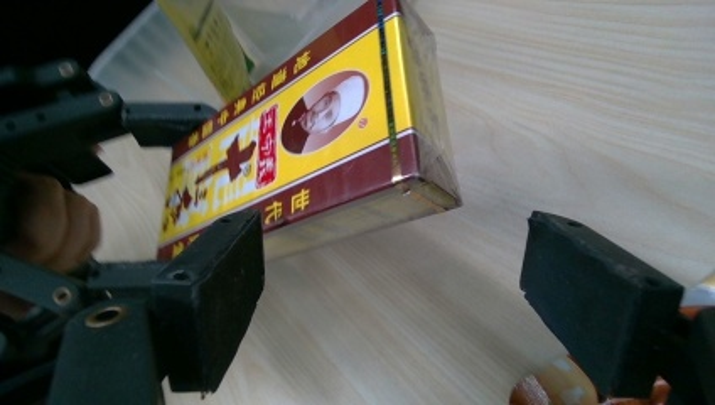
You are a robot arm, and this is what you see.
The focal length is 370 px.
Report the depth value at the point at 162,162. Answer: 35.6cm
In this picture, how far from the camera is the point at 538,166? Answer: 17.7cm
Tell me whether the point at 594,253 is closer to the camera than the point at 196,232. Answer: yes
Estimate how far from the lens the point at 179,194 is. Answer: 14.5cm
How big is the depth gap between the point at 51,213 and the point at 665,208? Answer: 2.2cm
In the actual world, the point at 196,232 is how far from the point at 179,194? Answer: 3.7cm
how far away is the point at 665,208 from the point at 162,162 Answer: 37.9cm
